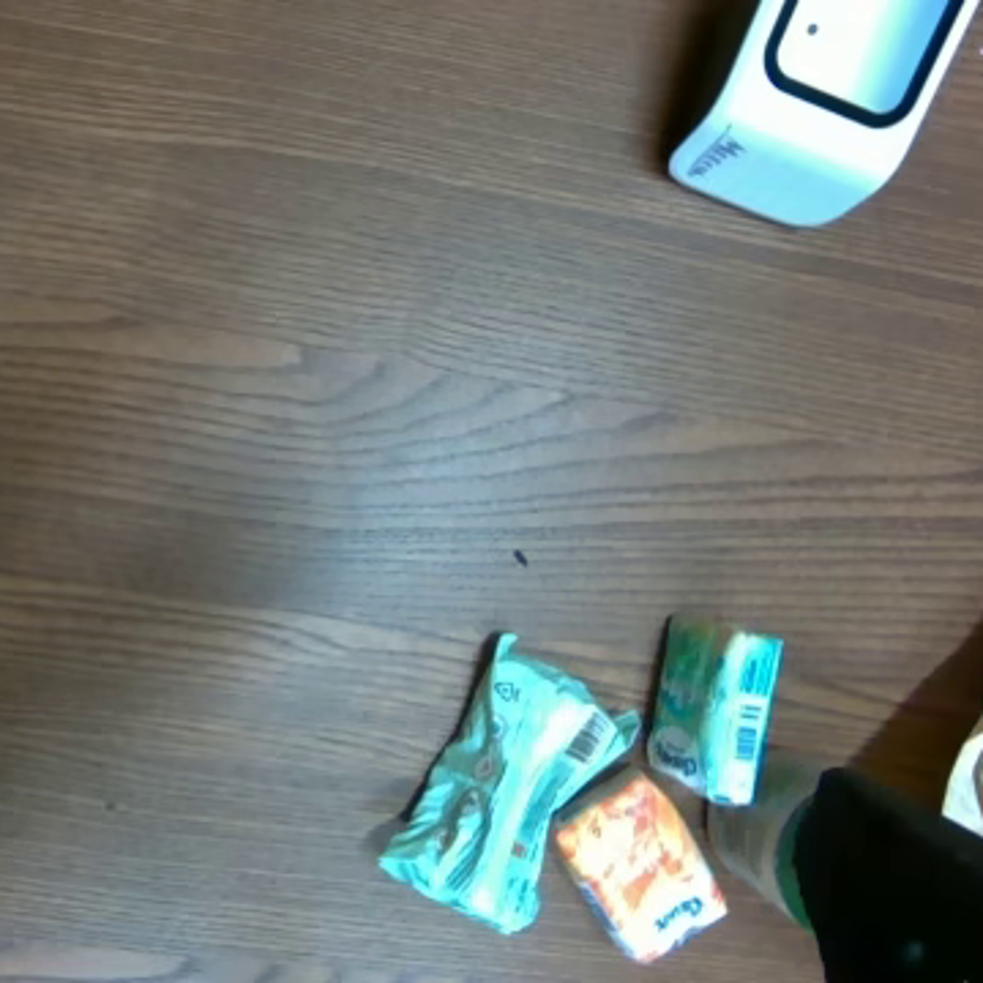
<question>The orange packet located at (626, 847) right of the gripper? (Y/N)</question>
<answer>Y</answer>
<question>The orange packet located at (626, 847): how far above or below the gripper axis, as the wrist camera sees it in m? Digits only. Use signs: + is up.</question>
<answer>-0.251</answer>
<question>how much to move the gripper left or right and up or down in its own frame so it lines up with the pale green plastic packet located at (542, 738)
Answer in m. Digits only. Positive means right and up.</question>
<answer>(0.078, -0.200)</answer>
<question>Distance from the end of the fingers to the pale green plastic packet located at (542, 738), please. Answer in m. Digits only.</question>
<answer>0.320</answer>
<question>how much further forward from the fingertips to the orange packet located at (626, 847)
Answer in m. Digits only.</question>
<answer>0.222</answer>
